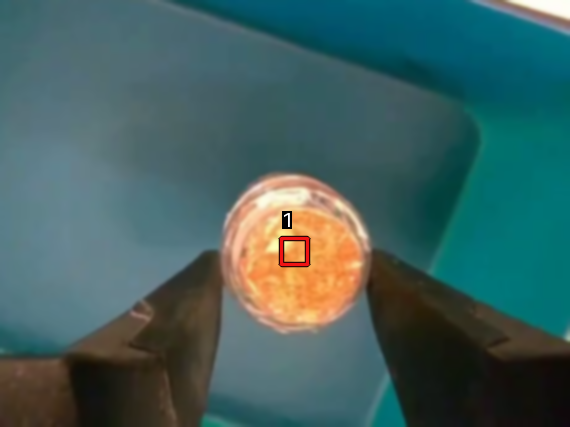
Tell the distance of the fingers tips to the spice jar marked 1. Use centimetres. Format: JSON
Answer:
{"answer_cm": 0.9}
